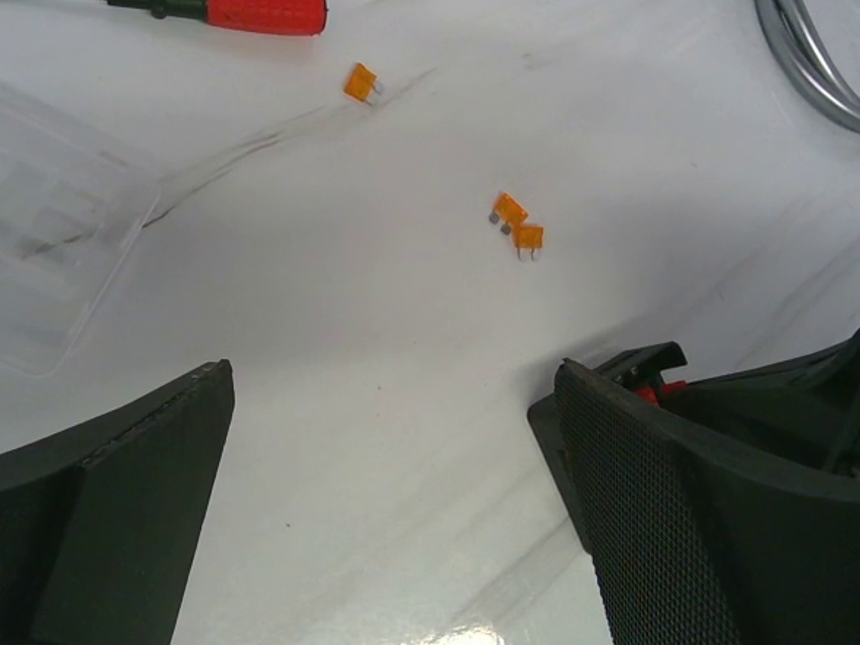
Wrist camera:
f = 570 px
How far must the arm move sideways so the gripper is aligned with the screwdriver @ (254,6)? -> About 5.8 centimeters to the left, I think.
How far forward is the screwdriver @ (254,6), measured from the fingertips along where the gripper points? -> 19.3 centimeters ahead.
